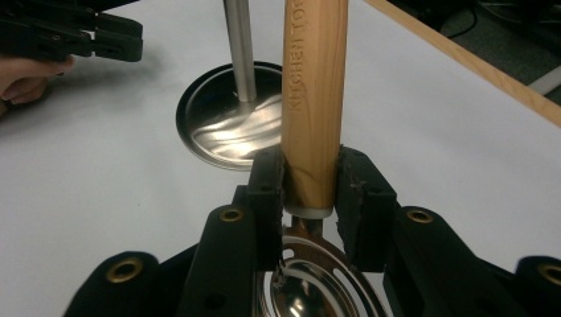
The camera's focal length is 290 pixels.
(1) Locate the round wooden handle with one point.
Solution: (x=314, y=99)
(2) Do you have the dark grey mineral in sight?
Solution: No.
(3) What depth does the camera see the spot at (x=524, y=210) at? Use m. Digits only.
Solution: 0.244
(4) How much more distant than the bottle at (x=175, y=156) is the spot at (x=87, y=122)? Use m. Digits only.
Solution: Not found.
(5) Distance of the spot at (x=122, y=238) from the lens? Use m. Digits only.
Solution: 0.227
